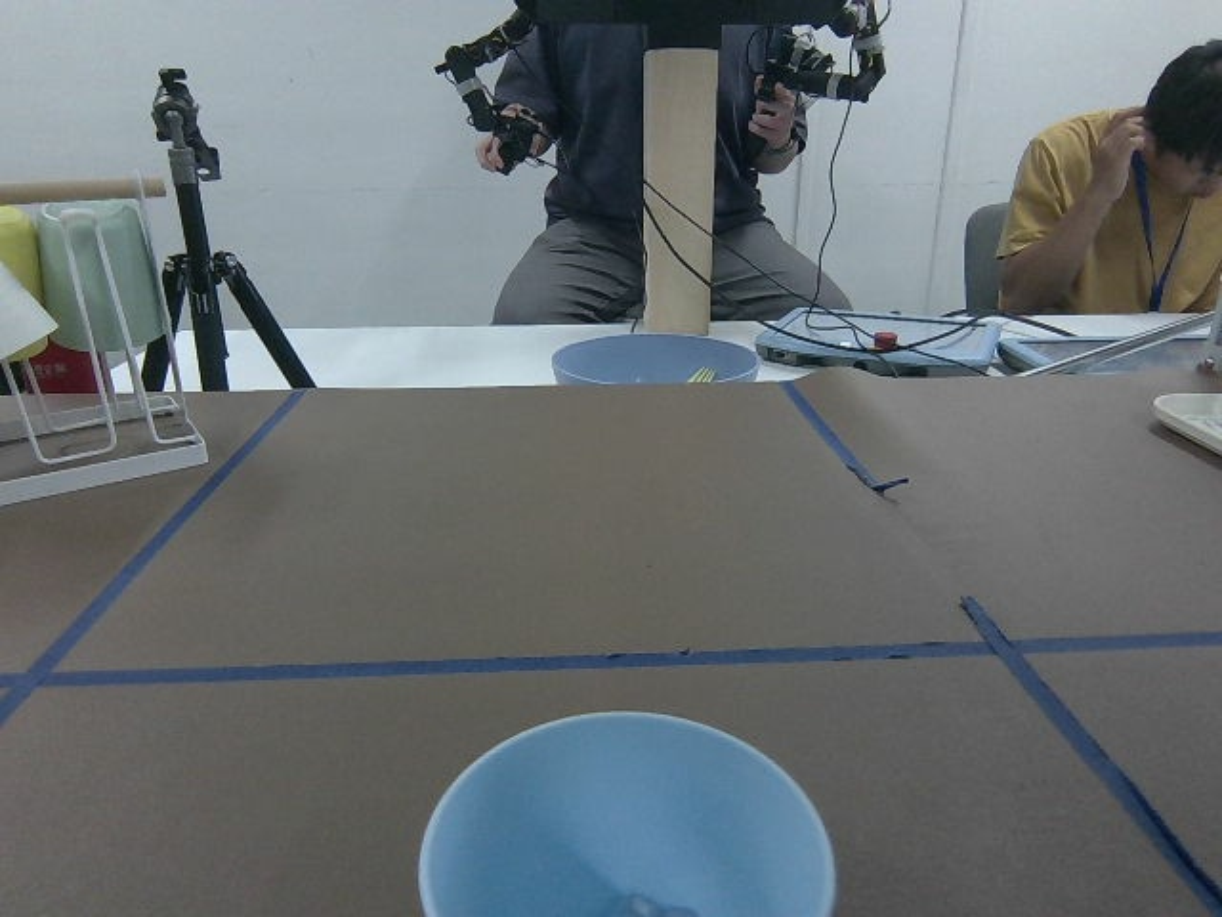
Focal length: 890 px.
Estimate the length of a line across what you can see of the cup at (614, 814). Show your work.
Real size ≈ 7.5 cm
Endpoints: (432, 814), (818, 814)
Size in the image = 818 - 432 = 386 px
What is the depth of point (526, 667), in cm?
36.6
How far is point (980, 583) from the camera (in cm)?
42.9
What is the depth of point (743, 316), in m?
1.564
